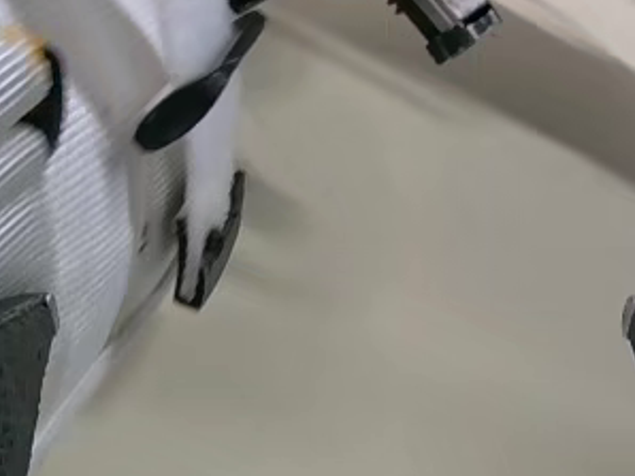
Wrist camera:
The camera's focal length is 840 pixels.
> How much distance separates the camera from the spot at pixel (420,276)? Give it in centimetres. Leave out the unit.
18.7
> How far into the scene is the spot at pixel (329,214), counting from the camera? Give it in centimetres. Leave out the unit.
18.6
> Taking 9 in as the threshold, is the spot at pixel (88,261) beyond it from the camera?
No.
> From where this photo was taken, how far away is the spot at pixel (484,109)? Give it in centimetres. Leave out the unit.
24.6
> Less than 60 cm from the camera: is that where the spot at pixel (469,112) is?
Yes.
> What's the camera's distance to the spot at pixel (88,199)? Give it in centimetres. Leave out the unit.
10.1
